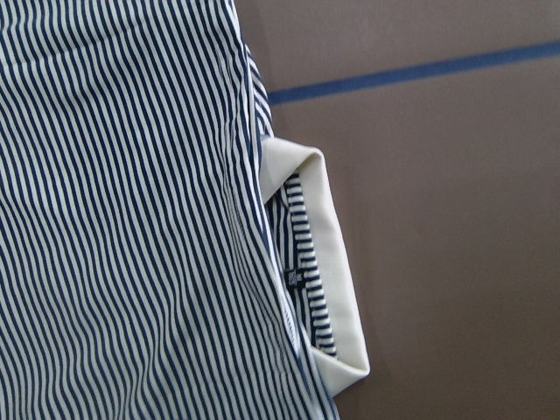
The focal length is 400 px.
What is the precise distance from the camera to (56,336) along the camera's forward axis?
291 millimetres

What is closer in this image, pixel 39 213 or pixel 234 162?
pixel 234 162

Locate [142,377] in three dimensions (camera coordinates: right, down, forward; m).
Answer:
(-0.097, 0.118, 0.282)

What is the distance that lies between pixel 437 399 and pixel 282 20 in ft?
0.938

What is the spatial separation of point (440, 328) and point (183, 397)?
18.3 cm

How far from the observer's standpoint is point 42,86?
285 millimetres

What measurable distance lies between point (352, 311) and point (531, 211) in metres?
0.140

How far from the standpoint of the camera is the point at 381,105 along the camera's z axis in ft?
0.926

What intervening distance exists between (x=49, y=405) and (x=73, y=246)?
117 millimetres

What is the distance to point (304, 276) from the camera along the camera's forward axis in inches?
10.80

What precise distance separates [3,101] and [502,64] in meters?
0.353

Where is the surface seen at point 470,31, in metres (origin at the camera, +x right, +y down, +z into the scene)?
(0.131, -0.123, 0.279)

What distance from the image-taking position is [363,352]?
0.894 feet

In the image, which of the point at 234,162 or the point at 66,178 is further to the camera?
the point at 66,178

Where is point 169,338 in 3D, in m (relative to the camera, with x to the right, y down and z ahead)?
(-0.077, 0.089, 0.279)

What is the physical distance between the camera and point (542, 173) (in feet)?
0.898

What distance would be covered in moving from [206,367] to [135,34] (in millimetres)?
236

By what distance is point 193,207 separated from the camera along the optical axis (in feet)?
0.912

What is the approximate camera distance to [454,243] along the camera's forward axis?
0.278 meters

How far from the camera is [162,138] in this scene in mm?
284
